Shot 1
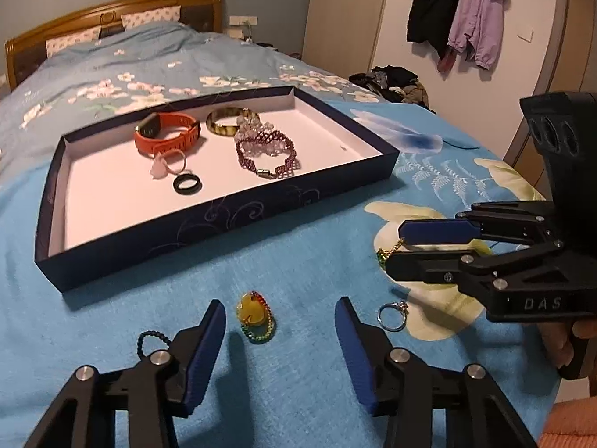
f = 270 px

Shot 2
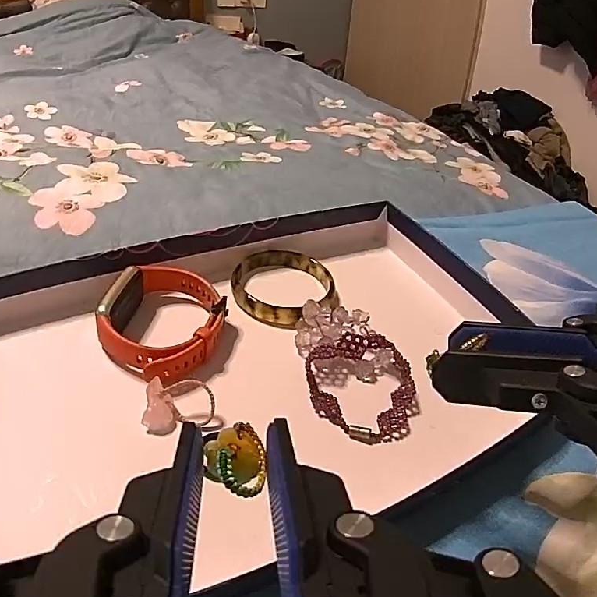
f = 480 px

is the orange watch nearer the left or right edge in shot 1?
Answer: left
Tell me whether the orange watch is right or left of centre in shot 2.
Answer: left
